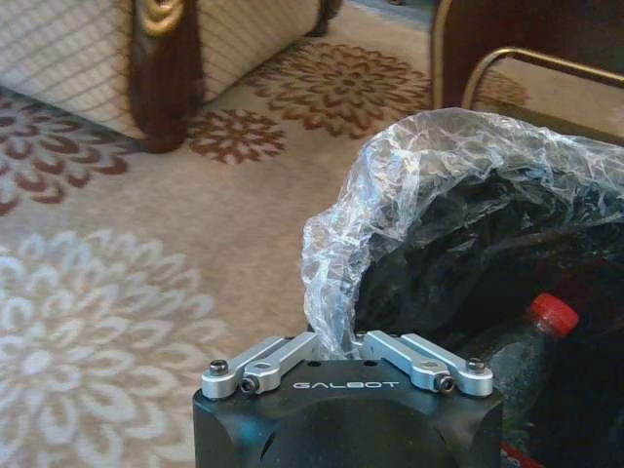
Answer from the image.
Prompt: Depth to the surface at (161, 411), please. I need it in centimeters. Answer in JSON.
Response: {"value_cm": 45.4}

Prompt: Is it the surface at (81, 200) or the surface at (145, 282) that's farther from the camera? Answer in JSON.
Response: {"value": "surface at (81, 200)"}

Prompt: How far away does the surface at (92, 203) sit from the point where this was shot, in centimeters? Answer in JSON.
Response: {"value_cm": 66.8}

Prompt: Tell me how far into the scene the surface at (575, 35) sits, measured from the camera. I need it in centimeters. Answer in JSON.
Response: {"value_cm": 49.7}

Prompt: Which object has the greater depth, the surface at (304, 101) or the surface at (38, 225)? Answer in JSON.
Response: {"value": "surface at (304, 101)"}

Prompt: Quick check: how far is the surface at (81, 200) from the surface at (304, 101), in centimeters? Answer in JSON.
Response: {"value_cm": 59.3}

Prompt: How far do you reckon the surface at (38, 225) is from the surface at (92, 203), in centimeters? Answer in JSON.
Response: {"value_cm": 8.7}

